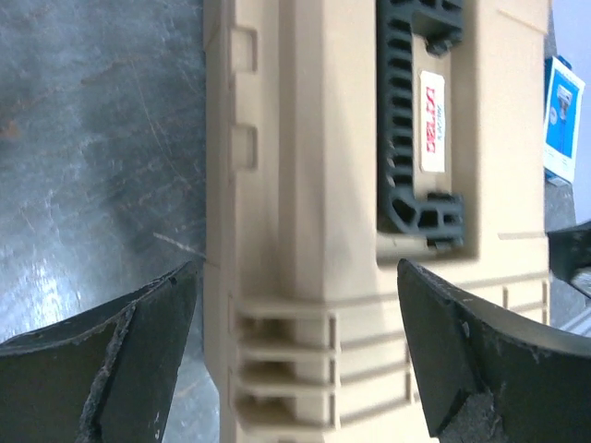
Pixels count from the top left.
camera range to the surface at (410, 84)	7.4 inches
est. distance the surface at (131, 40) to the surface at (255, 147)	9.6 inches
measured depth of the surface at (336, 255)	6.5 inches
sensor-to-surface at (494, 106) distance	8.8 inches
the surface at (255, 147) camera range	6.4 inches
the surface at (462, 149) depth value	8.7 inches
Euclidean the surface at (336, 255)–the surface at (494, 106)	5.8 inches
